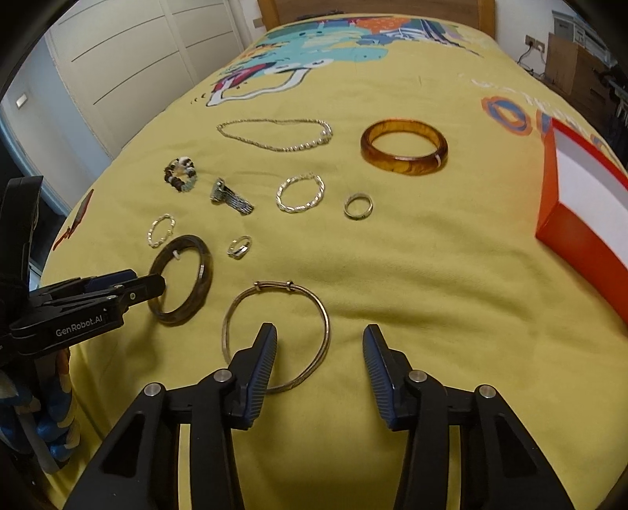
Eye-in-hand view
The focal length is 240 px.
Operator: Which is nearest the camera out of pixel (339, 198) and pixel (355, 117)?
[A] pixel (355, 117)
[B] pixel (339, 198)
Robot: B
Operator: Check whether pixel (395, 263) lies at a greater depth than pixel (268, 169).
[A] No
[B] Yes
Robot: A
Operator: Camera-to-pixel (458, 147) range?
[A] 17.3 cm
[B] 9.5 cm
[C] 5.3 cm
[D] 31.3 cm
Robot: A
Operator: How far does the camera sit from pixel (360, 150)?
[A] 7.8 cm
[B] 12.2 cm
[C] 5.0 cm
[D] 19.1 cm
Robot: D
Operator: what is distance of pixel (241, 221) to the camera
[A] 18.4 cm
[B] 36.1 cm
[C] 25.7 cm
[D] 13.1 cm
Robot: A
Operator: How far is pixel (339, 198) to pixel (241, 221)?
[A] 7.9 cm
[B] 17.2 cm
Robot: A
Operator: Pixel (360, 150) and pixel (268, 169): distance?
[A] 66.9 cm
[B] 8.5 cm
[C] 33.6 cm
[D] 16.9 cm
Robot: B
